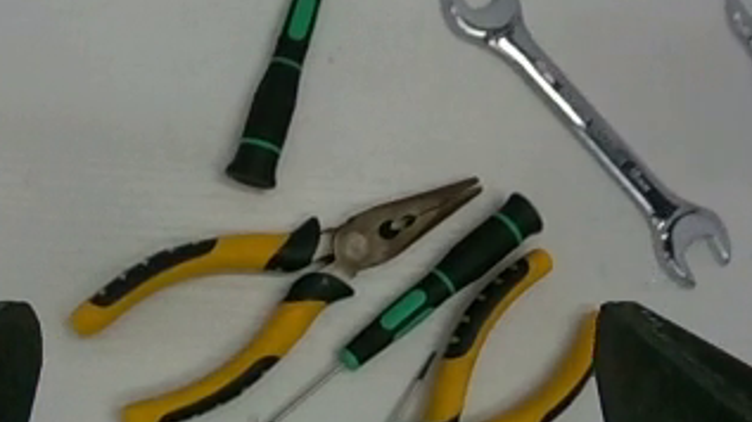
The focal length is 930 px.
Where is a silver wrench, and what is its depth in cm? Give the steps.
Position in the image: (679, 224)
Edge pixels: (482, 4), (691, 244)
Size in pixels = √((691 - 482)² + (244 - 4)²) = 318 px
Real size ≈ 13.8 cm
Distance from the camera = focal length × real size / size in pixels = 930 × 13.8 / 318 = 40.4 cm
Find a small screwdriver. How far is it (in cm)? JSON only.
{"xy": [273, 105], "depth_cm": 35.0}
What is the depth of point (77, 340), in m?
0.33
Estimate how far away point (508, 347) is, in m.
0.38
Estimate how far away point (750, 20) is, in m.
0.43
